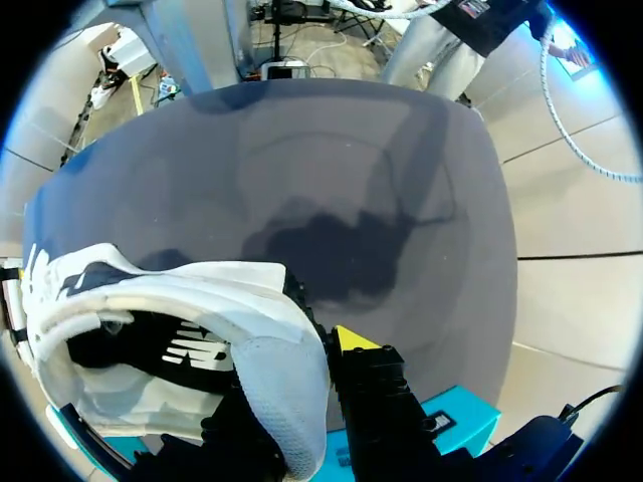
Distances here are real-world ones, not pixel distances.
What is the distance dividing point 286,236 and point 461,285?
1.047 ft

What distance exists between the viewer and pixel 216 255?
0.882ft

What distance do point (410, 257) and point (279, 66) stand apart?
1.01 metres

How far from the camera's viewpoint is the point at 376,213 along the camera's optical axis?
1.002ft

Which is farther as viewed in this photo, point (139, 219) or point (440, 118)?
point (440, 118)

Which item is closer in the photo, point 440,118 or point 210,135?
point 210,135

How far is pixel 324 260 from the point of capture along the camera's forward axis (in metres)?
0.29

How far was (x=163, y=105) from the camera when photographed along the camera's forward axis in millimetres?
261

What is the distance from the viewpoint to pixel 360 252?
0.30m

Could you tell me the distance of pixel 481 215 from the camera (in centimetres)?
34.3

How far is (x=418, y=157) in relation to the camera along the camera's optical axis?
12.82 inches

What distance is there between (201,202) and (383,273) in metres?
0.29

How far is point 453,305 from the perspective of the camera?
1.044 ft

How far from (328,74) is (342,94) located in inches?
49.08

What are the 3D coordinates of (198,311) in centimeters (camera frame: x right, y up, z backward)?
(-4.8, -2.6, -7.1)

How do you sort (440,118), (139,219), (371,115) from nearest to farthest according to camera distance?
(139,219) < (371,115) < (440,118)

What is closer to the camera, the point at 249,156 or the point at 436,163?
the point at 249,156

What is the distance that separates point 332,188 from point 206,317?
26.0 centimetres

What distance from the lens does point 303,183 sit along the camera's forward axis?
29.2 centimetres

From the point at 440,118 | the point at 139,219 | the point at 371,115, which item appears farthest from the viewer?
the point at 440,118

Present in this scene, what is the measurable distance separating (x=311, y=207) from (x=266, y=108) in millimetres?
189

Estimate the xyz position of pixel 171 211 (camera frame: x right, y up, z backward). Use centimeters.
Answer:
(-22.4, 5.2, -26.1)

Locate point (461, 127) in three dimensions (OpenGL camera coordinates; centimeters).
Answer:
(33.0, 27.7, -35.5)
